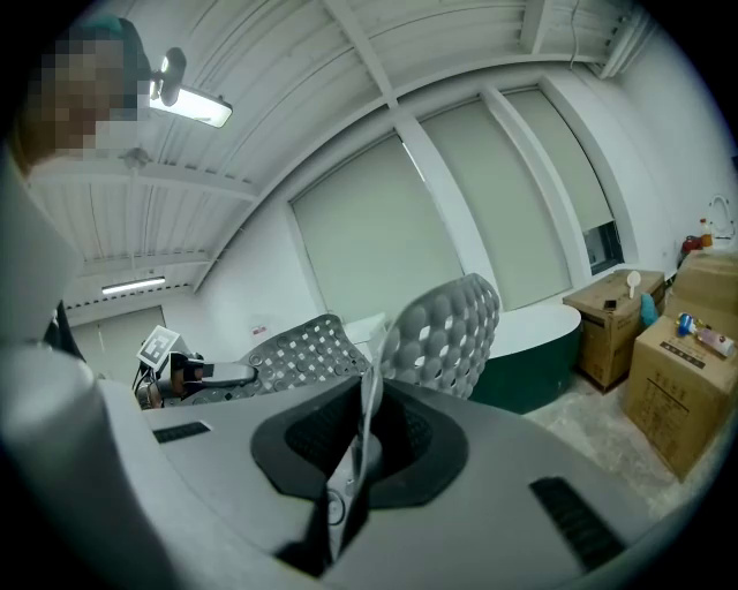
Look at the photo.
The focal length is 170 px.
[request] Depth to the surface at (224, 332), please. Measure in m. Roughly is fine. Answer in JSON.
[reply] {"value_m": 3.1}
[request] Let me know the depth of the surface at (429, 227). Measure in m. Roughly is fine. Answer in JSON.
[reply] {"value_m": 1.5}
[request] Is the tub at (525, 346) further back in the scene than the surface at (377, 323)? Answer in JSON.
[reply] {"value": false}
[request] Which sits further from the lens, the surface at (366, 345) or the surface at (233, 369)? Answer in JSON.
[reply] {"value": "surface at (366, 345)"}
[request] Estimate the distance from the camera to the surface at (514, 261). Measure in m. Roughly is fine. Answer in JSON.
[reply] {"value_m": 1.3}
[request] What's the spatial distance between the tub at (525, 346) and the surface at (366, 345) in m? Roughly is fine. Answer in JSON.
[reply] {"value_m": 1.0}
[request] Let me know the depth of the surface at (287, 262). Measure in m. Roughly is fine. Answer in JSON.
[reply] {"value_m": 2.0}
[request] How distant is the surface at (224, 332) from the surface at (514, 261) in m? Roughly is fine. Answer in JSON.
[reply] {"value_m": 4.9}
